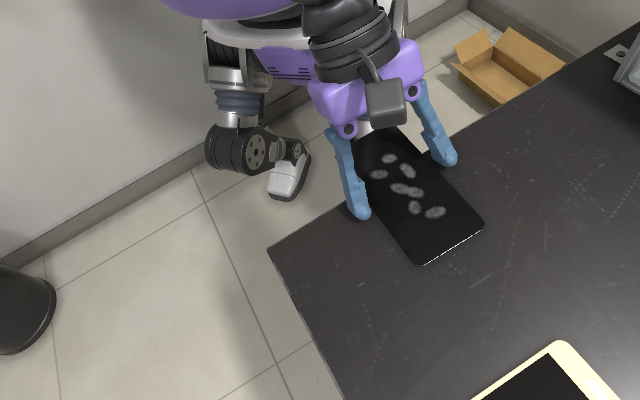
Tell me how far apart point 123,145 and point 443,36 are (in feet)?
3.989

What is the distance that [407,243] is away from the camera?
0.353 m

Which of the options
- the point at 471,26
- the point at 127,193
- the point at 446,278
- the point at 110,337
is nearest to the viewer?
the point at 446,278

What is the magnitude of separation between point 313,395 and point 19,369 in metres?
0.930

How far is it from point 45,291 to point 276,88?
1.015 meters

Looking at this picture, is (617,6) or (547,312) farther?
(617,6)

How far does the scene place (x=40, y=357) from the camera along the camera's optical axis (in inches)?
46.05

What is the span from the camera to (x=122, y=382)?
3.526 ft

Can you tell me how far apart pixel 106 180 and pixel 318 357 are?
0.903 m

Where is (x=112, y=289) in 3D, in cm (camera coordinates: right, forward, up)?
(-67.2, 123.2, -29.0)

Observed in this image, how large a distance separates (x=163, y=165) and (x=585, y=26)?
4.600 ft

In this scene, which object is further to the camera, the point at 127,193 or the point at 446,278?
the point at 127,193

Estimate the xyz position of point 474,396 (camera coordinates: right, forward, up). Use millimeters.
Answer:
(117, 287, -148)

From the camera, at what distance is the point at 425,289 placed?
1.092 ft

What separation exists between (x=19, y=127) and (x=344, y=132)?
1094 millimetres

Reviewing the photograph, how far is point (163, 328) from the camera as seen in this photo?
44.38 inches

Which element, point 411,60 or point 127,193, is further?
point 127,193

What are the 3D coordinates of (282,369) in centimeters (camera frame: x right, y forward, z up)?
(-9.8, 99.8, -44.5)

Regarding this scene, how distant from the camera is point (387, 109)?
23.2 cm

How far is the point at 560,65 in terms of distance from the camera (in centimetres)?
115.2

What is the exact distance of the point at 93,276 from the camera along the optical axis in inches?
50.13

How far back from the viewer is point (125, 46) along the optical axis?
3.290 feet

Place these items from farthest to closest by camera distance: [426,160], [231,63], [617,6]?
[617,6] > [231,63] > [426,160]
